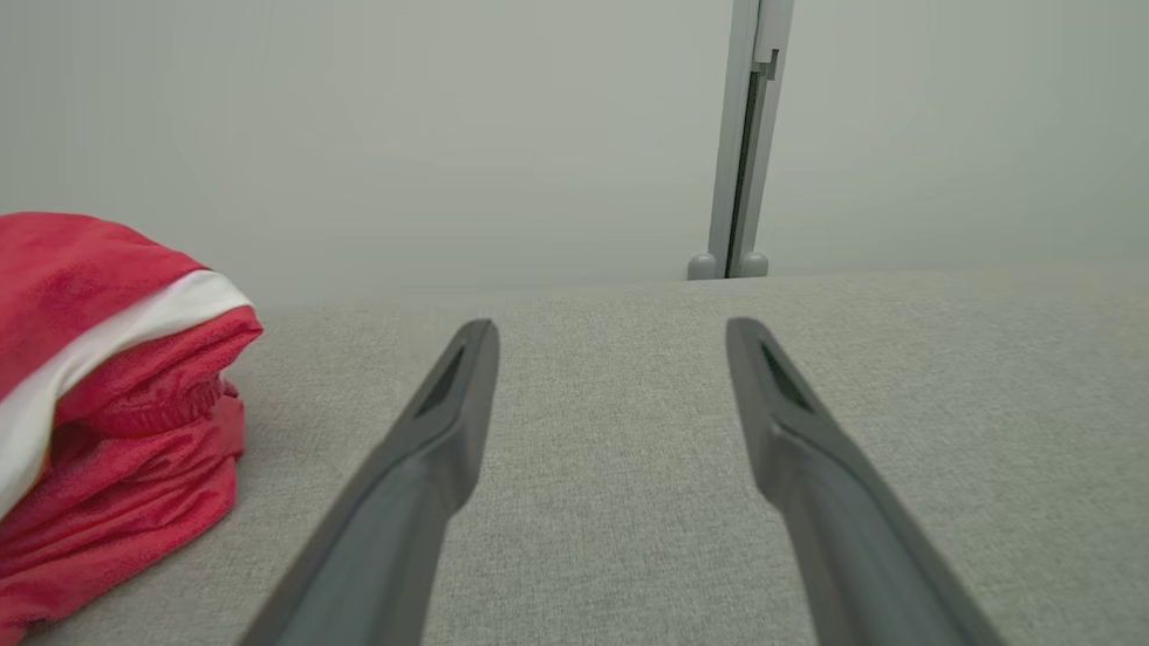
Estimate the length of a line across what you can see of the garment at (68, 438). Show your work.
True size ≈ 14.8 cm
Edge pixels: (68, 215), (68, 613)
Apparent size = 613 - 215 = 398 px
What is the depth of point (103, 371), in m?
0.203
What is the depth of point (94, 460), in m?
0.209
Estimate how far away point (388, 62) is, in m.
0.629
